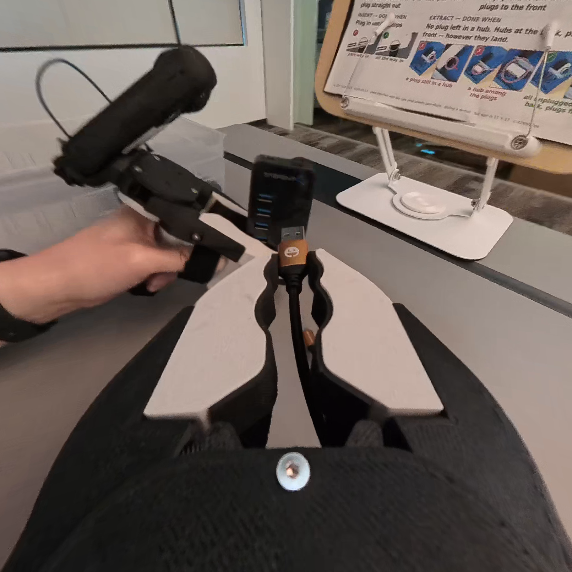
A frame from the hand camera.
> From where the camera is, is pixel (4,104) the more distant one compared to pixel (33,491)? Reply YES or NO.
YES
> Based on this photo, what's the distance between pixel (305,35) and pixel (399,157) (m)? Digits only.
1.64
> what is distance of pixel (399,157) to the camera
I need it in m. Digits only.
2.58
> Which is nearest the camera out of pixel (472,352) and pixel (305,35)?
pixel (472,352)
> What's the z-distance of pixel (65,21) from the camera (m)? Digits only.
1.94
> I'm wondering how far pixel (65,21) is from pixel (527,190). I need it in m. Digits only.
3.52
